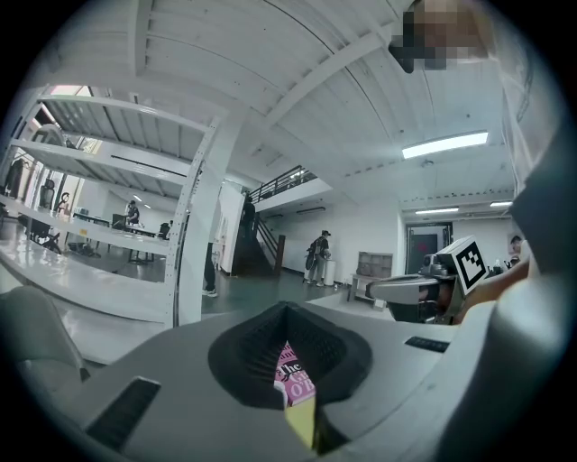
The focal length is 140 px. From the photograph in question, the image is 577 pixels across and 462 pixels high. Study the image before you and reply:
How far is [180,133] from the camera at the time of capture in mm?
752

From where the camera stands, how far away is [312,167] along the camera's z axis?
2.305 meters

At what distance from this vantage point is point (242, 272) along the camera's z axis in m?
3.718

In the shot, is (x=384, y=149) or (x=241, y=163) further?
(x=241, y=163)

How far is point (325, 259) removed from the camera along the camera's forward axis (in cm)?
363.3

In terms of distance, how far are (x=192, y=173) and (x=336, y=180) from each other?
8.968 ft

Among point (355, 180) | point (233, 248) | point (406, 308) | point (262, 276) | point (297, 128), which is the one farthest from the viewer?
point (262, 276)

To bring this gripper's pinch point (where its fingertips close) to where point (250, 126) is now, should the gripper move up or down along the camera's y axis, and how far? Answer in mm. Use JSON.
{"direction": "up", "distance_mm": 1470}

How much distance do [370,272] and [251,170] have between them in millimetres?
7498

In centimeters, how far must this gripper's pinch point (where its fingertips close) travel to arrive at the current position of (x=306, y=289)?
325.4

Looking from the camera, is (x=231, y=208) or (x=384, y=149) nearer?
(x=384, y=149)

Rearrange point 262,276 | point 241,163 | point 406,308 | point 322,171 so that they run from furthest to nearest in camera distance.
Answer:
point 241,163 > point 262,276 > point 322,171 > point 406,308

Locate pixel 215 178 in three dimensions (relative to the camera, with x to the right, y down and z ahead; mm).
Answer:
(-739, -529, 1224)

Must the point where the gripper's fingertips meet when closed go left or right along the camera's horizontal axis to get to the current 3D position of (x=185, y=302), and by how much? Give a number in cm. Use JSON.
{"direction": "left", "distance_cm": 95.6}

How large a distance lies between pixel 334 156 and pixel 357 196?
5.266ft

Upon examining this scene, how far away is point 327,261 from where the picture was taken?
3.702 m

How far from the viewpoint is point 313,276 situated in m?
3.760

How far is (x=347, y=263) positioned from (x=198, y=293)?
142.42 inches

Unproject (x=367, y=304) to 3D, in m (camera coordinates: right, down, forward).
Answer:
(1.969, 1.869, 2.914)

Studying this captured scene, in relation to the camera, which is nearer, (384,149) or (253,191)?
(384,149)

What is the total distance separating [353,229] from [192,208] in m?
3.814

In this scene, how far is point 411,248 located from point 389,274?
339.8cm

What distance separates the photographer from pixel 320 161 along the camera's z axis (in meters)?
2.405

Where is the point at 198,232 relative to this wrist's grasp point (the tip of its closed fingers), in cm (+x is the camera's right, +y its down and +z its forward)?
(-83.8, -3.7, 100.5)

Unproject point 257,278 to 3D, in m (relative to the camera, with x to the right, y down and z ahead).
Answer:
(-0.844, 1.265, 3.435)

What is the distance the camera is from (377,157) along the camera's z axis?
2035 millimetres

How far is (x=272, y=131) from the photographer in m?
1.723
